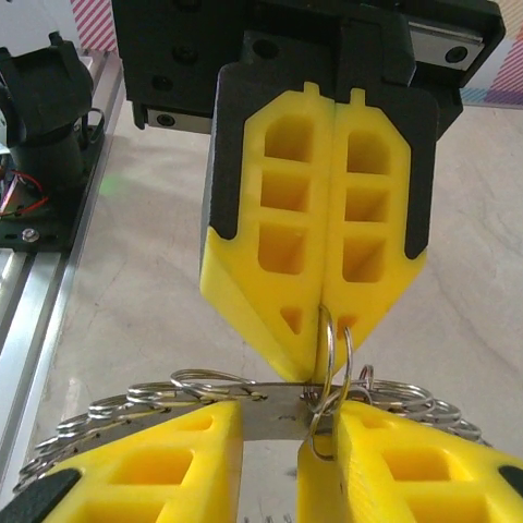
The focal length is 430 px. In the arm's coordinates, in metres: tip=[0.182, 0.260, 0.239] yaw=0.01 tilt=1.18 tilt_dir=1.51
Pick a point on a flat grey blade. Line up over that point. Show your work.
Flat grey blade: pixel (270, 409)
Spot straight below the gripper: (280, 442)
Error right in the picture: about -0.003 m
Error up in the picture: about 0.007 m
Picture right, in the arm's axes = (cos(yaw), sin(yaw)) = (cos(0.01), sin(0.01)) = (1.000, 0.010)
Picture up, in the arm's axes = (-sin(yaw), cos(yaw)) = (-0.010, 1.000)
Move = error right * picture right + error up * picture up = -0.003 * (1.000, 0.010) + 0.007 * (-0.010, 1.000) = (-0.003, 0.007) m
New position = tip + move = (0.182, 0.260) + (-0.003, 0.007) = (0.179, 0.267) m
Length of the move = sqrt((-0.003)^2 + 0.007^2) = 0.008 m
Lined up already (within 0.02 m)? 0.008 < 0.02, so yes
